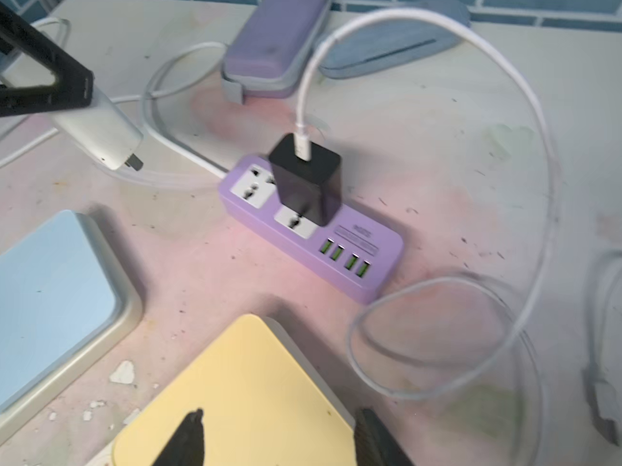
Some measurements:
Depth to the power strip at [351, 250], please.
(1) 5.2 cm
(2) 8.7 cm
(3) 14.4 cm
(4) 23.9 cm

4

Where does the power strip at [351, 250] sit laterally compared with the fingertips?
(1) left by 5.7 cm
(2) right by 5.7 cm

2

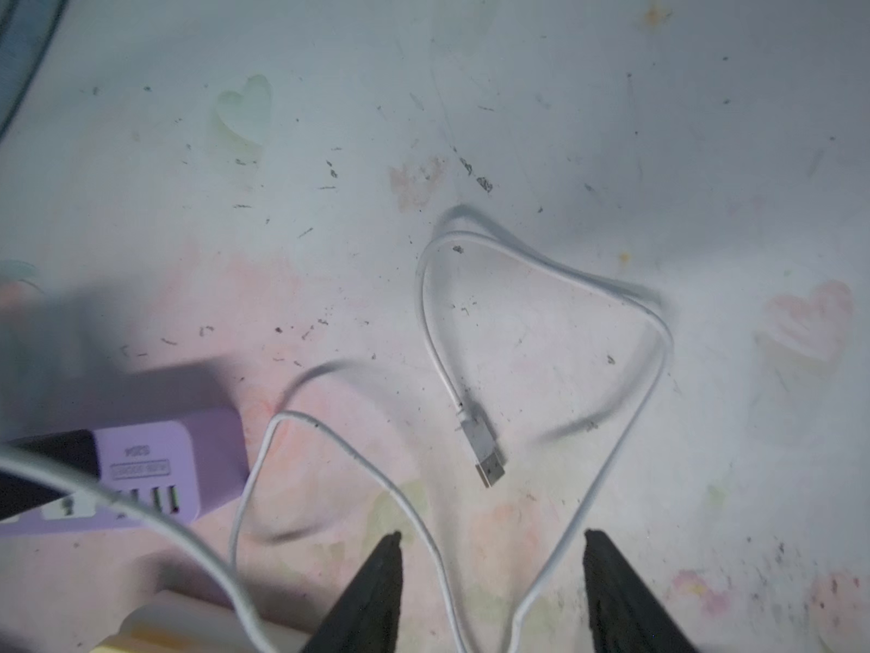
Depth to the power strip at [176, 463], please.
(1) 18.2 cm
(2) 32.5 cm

1

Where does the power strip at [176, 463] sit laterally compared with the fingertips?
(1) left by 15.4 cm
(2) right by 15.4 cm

1

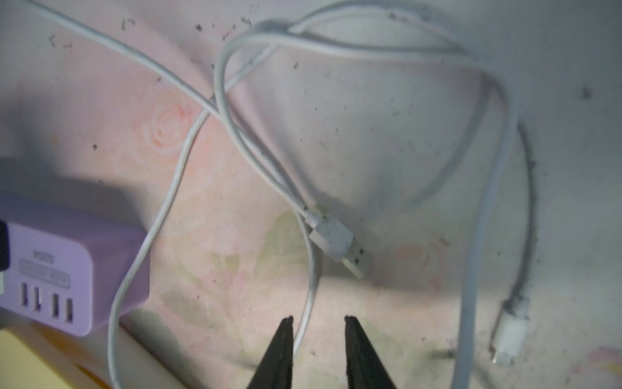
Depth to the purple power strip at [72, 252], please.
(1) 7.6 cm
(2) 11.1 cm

2

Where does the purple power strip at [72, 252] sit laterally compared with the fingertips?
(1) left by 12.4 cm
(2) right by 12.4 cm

1

